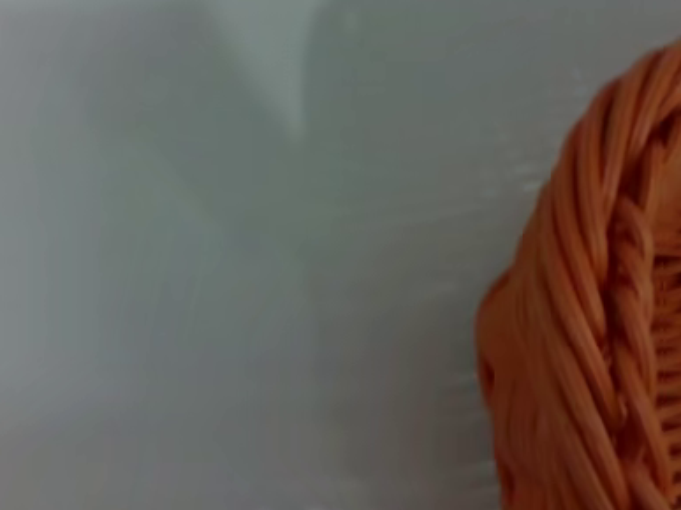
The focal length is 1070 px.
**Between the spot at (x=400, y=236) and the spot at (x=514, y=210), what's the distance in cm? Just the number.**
3.1

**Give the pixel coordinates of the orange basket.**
(x=680, y=364)

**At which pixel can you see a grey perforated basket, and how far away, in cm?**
no grey perforated basket in view

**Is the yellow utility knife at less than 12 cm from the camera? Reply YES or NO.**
no yellow utility knife in view

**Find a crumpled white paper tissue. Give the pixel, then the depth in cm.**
not in frame

